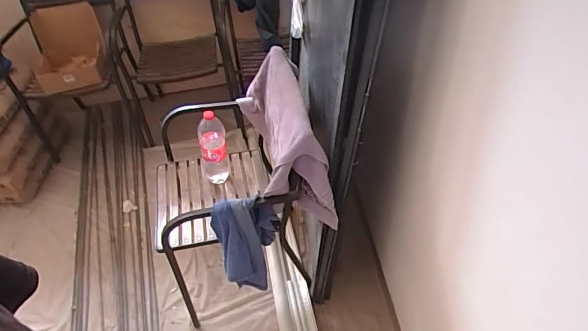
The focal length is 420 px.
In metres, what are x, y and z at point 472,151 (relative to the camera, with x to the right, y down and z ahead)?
(0.451, -0.034, 1.054)

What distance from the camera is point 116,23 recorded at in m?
2.022

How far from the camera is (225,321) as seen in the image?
62.71 inches

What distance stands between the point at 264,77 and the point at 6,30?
1.534 meters

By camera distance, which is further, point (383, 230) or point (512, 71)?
point (383, 230)

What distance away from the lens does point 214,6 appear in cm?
216.3

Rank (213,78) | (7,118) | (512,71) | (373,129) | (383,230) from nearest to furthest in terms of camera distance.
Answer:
1. (512,71)
2. (373,129)
3. (383,230)
4. (7,118)
5. (213,78)

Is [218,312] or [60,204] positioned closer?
[218,312]

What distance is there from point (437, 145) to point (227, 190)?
76.4 centimetres

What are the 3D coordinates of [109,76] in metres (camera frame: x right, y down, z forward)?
(-0.925, -0.446, 2.094)

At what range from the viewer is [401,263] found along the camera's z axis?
127.5 cm

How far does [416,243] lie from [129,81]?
160.7 cm

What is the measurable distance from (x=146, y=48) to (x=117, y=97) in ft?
1.016

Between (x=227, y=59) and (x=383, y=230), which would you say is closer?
(x=383, y=230)

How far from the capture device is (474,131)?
1038 mm

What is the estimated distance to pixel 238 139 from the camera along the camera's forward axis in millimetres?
2266

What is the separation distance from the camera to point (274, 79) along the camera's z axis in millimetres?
1343

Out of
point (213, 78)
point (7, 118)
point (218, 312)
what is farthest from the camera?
point (213, 78)

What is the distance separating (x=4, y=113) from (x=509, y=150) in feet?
6.611

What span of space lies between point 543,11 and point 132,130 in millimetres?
1984

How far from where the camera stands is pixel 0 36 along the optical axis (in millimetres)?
2075

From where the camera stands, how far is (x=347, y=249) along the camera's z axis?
1.589 metres

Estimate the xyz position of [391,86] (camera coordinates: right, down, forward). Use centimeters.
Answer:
(24.6, -20.0, 105.5)
